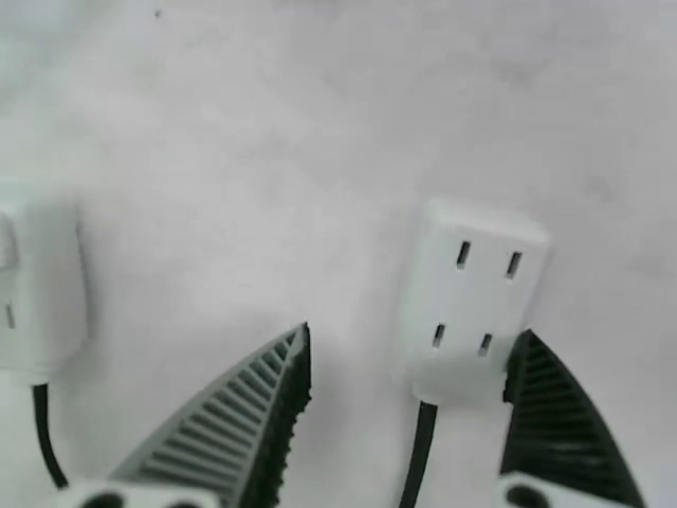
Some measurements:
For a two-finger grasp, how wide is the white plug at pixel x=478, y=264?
approx. 0.034 meters
